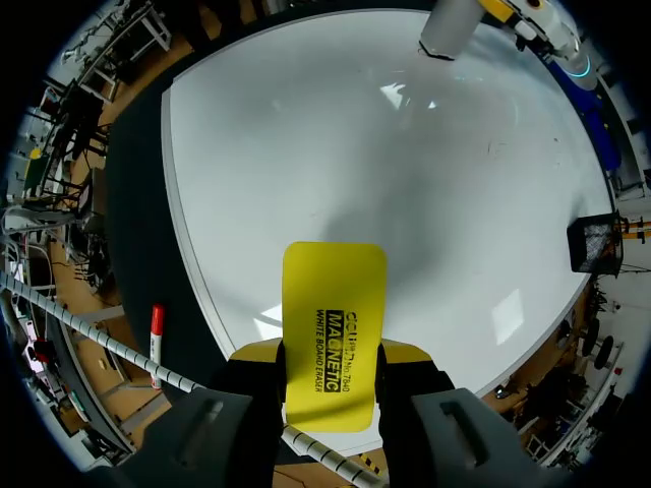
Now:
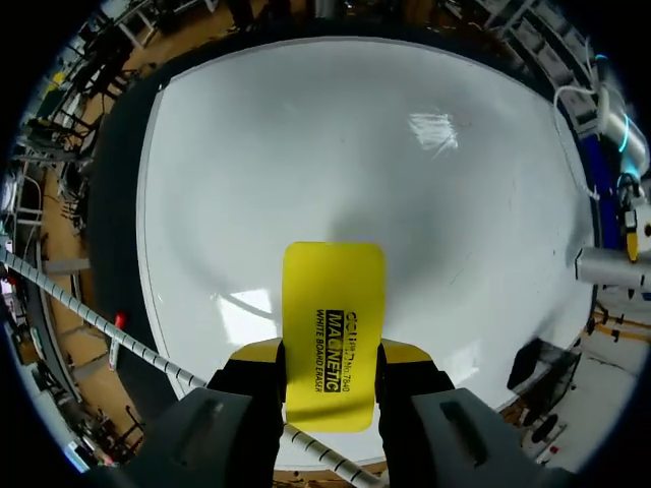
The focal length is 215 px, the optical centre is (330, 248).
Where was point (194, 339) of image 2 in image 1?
[255, 287]
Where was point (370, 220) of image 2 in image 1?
[402, 119]
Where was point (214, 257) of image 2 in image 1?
[266, 184]
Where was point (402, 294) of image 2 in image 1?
[453, 173]
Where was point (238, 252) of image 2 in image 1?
[292, 170]
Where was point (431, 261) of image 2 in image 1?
[463, 144]
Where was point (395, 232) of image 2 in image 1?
[425, 125]
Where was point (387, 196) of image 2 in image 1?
[407, 102]
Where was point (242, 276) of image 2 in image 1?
[302, 190]
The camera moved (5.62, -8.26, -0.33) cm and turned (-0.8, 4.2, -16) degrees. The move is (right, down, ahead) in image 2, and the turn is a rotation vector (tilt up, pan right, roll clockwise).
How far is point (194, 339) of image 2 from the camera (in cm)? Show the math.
Match in image 1: (255, 287)
Lens distortion: too large to triangulate
Estimated depth: about 17.5 cm
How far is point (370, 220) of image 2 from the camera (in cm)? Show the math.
Match in image 1: (402, 119)
Lens distortion: too large to triangulate
Estimated depth: about 18.3 cm
